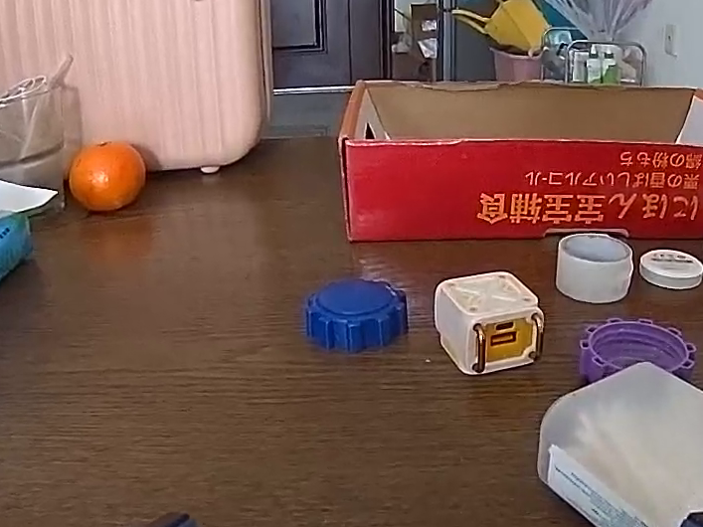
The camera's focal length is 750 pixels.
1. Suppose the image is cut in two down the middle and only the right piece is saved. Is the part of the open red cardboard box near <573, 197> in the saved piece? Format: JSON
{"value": "yes"}
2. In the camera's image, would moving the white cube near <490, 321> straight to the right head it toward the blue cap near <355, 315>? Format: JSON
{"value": "no"}
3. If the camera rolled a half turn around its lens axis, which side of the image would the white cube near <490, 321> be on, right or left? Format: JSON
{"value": "left"}
